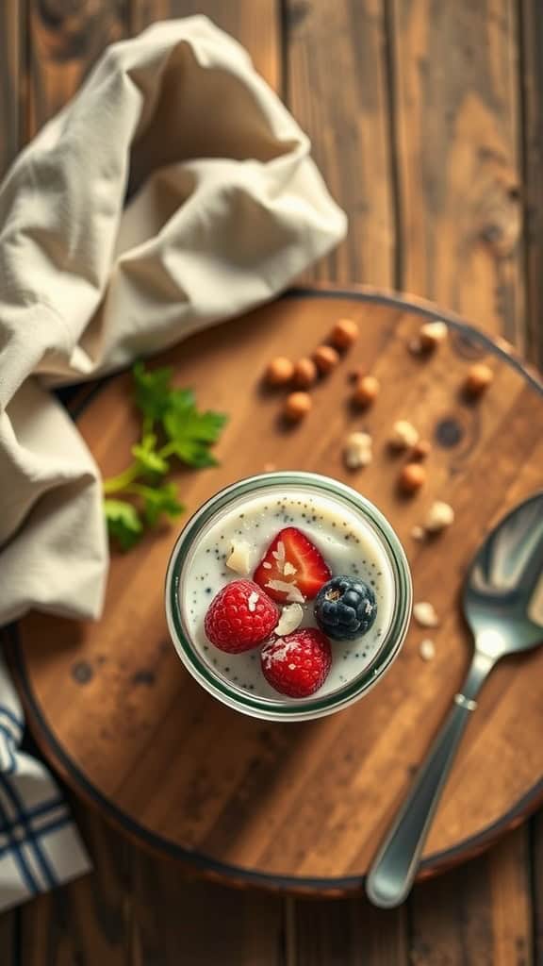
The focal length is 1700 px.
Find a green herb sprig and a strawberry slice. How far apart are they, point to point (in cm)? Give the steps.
Green herb sprig: at (157, 455), depth ≈ 63.2 cm
Strawberry slice: at (292, 568), depth ≈ 54.9 cm
Offset in the image plane ≈ 6.2 cm
Depth offset = 63.2 − 54.9 = 8.3 cm
Straight-line distance = √(offset in the image plane² + depth offset²) = √(6.2² + 8.3²) = 10.4 cm
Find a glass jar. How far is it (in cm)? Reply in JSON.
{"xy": [207, 665], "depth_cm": 55.5}
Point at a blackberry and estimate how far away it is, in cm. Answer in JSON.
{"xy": [345, 607], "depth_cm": 53.0}
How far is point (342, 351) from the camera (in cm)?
64.4
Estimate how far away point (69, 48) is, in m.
0.702
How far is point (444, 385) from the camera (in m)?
0.642
